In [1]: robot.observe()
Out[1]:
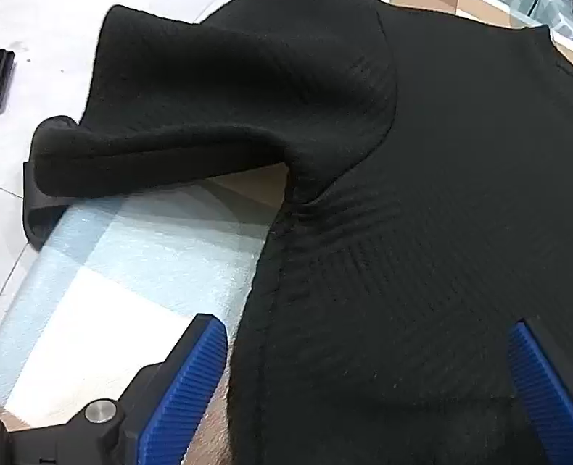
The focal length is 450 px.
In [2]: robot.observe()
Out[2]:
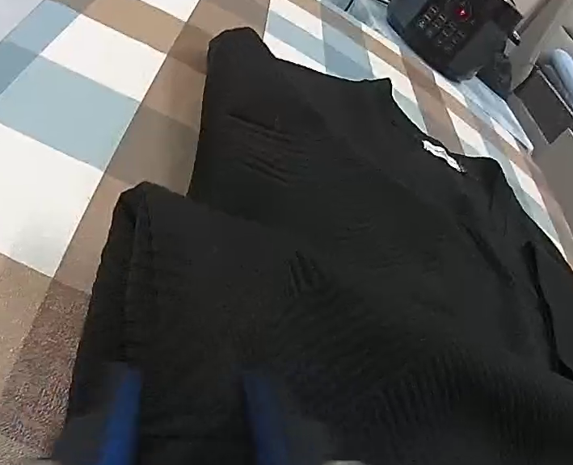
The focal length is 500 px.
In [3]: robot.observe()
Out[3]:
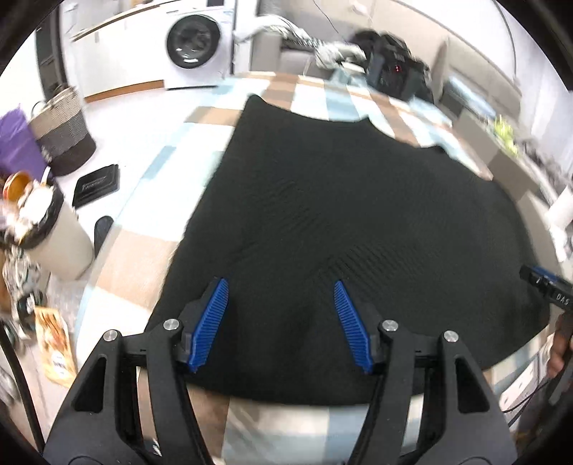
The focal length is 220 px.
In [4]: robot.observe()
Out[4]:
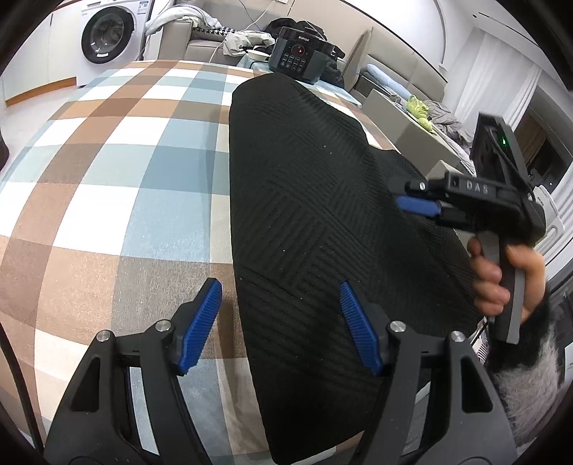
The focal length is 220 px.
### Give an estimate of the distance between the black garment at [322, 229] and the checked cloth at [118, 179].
About 19.6 cm.

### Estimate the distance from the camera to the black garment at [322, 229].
Roughly 15.8 cm.

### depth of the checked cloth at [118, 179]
I'd say 17.1 cm.

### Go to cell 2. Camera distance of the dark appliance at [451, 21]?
About 118.1 cm from the camera.

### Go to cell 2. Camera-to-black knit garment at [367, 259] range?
That's 31.3 cm.

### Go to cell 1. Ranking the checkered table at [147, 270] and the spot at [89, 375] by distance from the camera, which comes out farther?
The checkered table at [147, 270] is further away.

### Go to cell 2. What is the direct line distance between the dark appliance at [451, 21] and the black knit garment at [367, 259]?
Straight line: 111.0 cm.

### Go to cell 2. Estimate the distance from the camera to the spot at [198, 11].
Looks like 46.6 cm.

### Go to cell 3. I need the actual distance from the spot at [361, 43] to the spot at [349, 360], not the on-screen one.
262.6 cm

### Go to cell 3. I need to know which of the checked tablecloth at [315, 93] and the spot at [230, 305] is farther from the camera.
The checked tablecloth at [315, 93] sits farther back.

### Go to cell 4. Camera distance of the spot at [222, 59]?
I'd say 137.1 cm.

